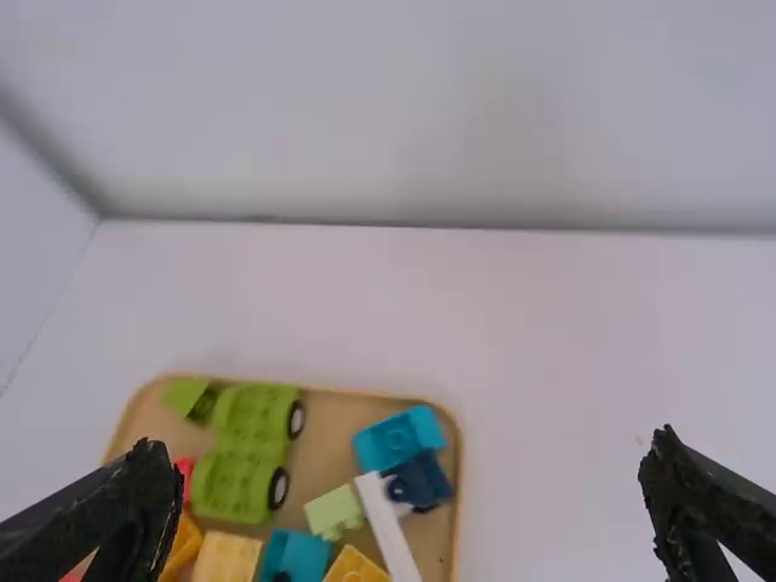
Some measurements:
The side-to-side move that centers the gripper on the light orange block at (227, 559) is 110 millimetres left.
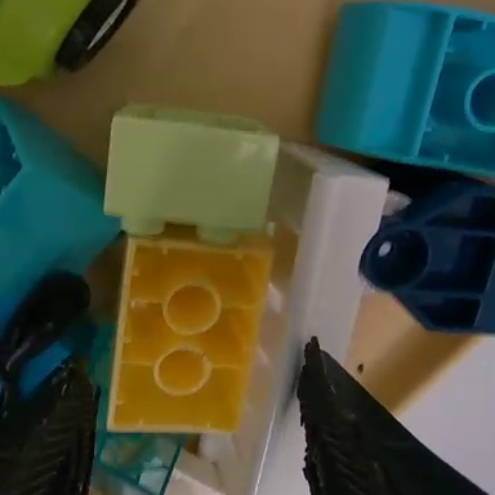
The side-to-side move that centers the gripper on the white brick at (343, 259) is 29 millimetres right.
